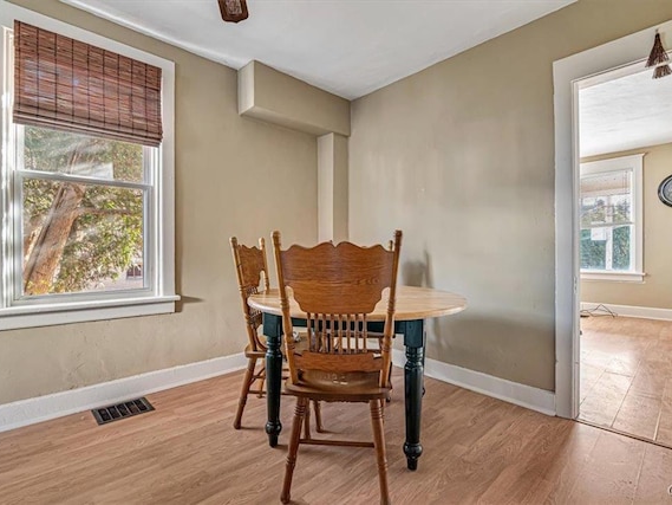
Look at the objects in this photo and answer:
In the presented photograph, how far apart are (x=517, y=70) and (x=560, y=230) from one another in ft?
3.70

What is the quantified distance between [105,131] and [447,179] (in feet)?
8.05

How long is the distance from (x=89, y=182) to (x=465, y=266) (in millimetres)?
2713

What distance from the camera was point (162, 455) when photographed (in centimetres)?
173

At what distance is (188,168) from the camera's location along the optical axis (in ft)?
8.83

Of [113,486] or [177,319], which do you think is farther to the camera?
[177,319]

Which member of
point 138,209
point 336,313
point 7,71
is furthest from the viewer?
point 138,209

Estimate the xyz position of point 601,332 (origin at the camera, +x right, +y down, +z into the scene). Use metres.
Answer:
(3.21, 0.97, 4.29)

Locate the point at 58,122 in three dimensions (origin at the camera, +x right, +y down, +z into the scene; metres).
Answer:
(-1.67, -0.78, 2.09)

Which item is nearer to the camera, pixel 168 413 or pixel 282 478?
pixel 282 478

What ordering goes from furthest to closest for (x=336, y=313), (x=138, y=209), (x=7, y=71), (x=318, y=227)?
(x=318, y=227) → (x=138, y=209) → (x=7, y=71) → (x=336, y=313)

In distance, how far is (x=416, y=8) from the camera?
7.24 feet

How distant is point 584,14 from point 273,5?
1.86 meters

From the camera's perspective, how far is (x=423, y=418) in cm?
214

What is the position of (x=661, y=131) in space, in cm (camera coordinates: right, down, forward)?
(418, -155, 457)

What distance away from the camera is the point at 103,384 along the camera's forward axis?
2282mm

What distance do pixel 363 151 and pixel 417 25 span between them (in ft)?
4.10

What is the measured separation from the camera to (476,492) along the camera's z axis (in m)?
1.48

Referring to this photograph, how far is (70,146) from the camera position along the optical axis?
2.23 metres

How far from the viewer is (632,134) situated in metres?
4.65

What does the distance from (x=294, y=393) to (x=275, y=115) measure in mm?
2392

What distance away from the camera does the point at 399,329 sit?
1.62 meters

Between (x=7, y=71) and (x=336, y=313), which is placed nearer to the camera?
(x=336, y=313)
